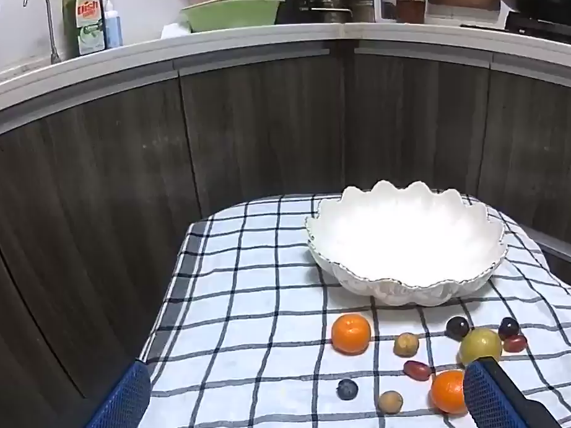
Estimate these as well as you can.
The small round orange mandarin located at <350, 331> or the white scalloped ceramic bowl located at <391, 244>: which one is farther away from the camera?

white scalloped ceramic bowl

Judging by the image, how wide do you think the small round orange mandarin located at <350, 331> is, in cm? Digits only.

4.3

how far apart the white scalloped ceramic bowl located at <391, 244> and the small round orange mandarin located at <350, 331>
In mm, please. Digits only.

224

